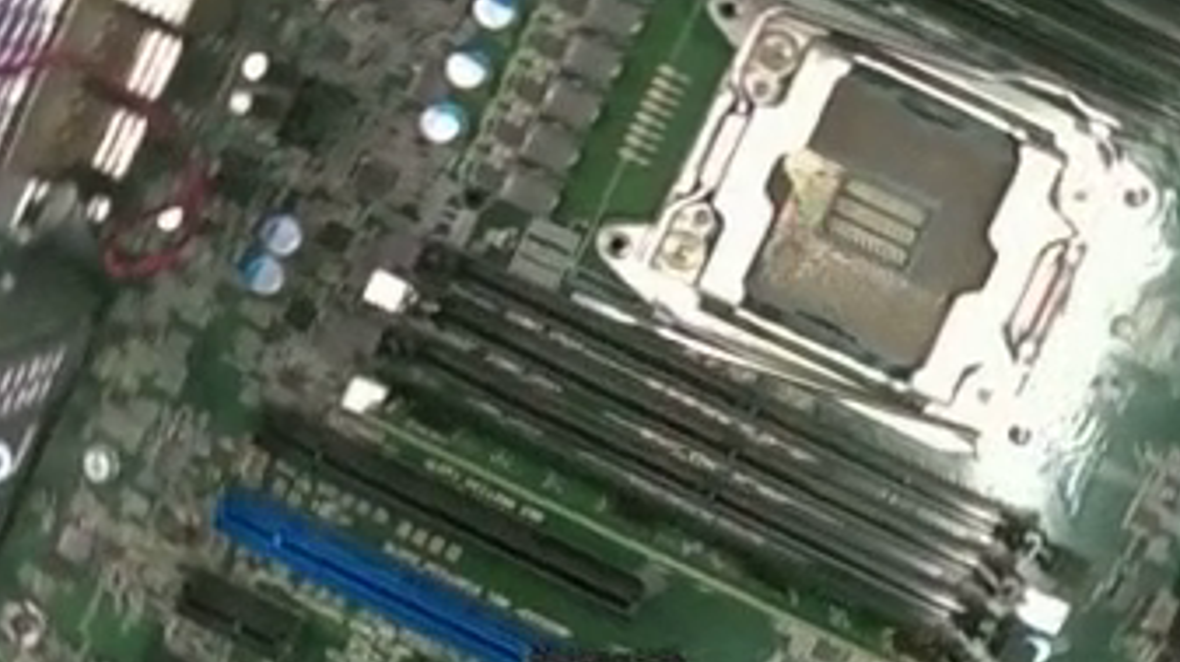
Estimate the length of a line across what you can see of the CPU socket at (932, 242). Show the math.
Physical span ≈ 8.5 cm
Edges: (699, 133), (1066, 305)
Span in the image = √((1066 − 699)² + (305 − 133)²) = 405 px
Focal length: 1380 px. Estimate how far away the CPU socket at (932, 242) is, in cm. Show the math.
Depth = focal length × physical span / span in the image = 1380 × 8.5 / 405 = 29.0 cm
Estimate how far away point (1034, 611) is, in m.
0.28
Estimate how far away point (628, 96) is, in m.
0.30
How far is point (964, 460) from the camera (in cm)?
29.3
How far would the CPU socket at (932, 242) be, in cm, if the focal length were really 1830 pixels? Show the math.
Depth = focal length × physical span / span in the image = 1830 × 8.5 / 405 = 38.4 cm
